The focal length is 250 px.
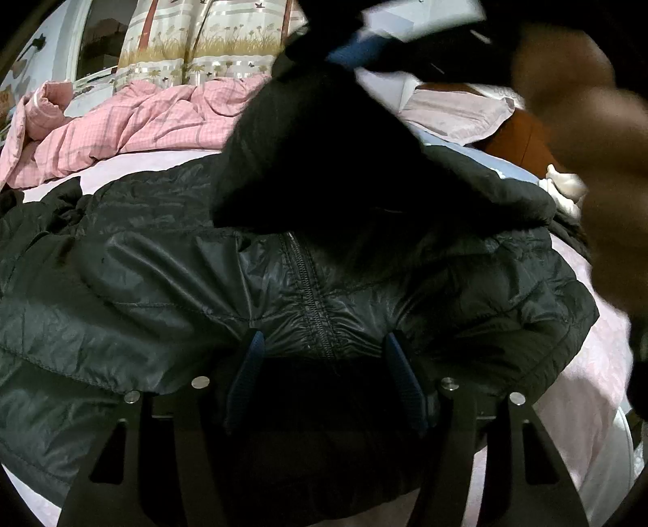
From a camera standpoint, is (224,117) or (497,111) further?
(497,111)

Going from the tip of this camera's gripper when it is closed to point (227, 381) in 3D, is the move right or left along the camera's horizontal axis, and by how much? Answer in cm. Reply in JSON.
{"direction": "left", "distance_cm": 3.0}

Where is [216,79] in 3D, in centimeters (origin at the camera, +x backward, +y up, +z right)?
(-56.5, 60.8, -33.9)

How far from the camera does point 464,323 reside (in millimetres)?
126

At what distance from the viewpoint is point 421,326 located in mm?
127

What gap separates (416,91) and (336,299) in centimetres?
146.8

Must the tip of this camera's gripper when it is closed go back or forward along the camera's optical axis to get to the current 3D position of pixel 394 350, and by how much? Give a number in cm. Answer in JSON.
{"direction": "back", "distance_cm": 3.6}

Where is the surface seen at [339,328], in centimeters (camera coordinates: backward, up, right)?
(-12.4, -3.0, 0.9)

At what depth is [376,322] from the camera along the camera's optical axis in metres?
0.13

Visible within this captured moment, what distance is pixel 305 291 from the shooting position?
13.5 cm

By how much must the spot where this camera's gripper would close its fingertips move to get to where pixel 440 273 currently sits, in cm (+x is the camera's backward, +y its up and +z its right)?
(-1.1, 3.2, 7.4)

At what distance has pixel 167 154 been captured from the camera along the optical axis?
1.403 feet

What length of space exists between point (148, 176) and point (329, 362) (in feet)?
1.07

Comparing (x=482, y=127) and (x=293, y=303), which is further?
(x=482, y=127)

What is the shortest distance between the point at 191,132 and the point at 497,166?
2.596ft

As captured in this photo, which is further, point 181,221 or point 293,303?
point 181,221

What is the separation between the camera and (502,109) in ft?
2.05

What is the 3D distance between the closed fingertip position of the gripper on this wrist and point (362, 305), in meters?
0.03

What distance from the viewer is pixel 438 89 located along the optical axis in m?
0.93

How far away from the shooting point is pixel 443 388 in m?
0.06

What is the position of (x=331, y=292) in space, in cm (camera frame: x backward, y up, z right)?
(-13.4, -1.2, 0.5)

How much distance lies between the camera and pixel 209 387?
2.52 inches

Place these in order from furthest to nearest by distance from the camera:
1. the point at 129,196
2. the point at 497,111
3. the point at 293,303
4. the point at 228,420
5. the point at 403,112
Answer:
the point at 403,112
the point at 497,111
the point at 129,196
the point at 293,303
the point at 228,420

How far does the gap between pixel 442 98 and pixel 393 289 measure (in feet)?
3.95

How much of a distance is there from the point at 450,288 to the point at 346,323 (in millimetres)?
69

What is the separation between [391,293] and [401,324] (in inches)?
0.73

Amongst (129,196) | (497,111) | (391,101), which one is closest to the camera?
(129,196)
